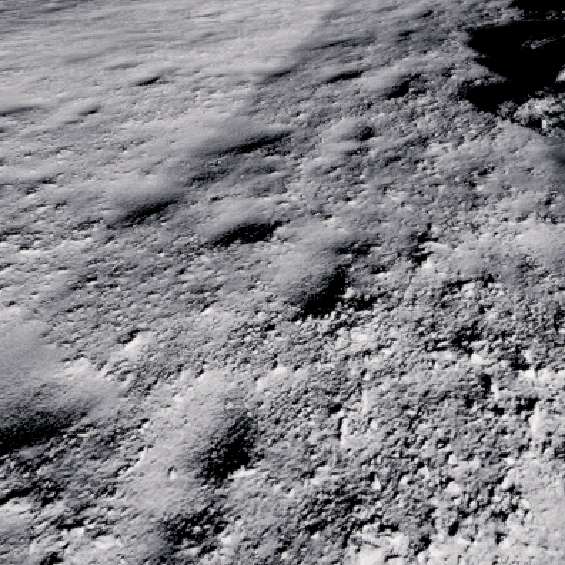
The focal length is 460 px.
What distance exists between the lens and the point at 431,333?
3299mm

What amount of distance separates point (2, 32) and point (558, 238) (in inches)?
500

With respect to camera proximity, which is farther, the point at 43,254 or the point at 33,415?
the point at 43,254

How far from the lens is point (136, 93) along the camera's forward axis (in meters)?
6.99

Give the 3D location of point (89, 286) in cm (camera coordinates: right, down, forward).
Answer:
(-162, 2, 371)

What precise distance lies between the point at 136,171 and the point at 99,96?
274 cm

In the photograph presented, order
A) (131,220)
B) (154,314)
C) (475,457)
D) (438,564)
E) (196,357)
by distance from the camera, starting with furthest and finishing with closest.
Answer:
(131,220) > (154,314) > (196,357) > (475,457) > (438,564)

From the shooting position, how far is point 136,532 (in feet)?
7.98

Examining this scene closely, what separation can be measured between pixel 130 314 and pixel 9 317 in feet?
3.23

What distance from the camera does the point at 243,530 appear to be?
2457 millimetres

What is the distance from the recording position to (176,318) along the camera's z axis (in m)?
3.38

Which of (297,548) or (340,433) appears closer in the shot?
(297,548)

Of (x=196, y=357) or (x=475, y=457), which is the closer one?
(x=475, y=457)

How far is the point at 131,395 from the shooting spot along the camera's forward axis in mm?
2947

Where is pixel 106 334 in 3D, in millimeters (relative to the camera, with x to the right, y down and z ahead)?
(-1292, 369, 3292)

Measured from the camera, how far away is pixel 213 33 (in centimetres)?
942

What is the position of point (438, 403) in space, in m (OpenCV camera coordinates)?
(0.93, 0.71, 2.95)

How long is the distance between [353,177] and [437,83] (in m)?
2.74

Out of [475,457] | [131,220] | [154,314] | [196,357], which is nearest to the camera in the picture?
[475,457]

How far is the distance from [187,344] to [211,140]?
3470 millimetres

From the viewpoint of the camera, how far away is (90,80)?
743cm

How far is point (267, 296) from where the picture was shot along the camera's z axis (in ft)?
11.6

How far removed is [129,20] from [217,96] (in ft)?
20.4
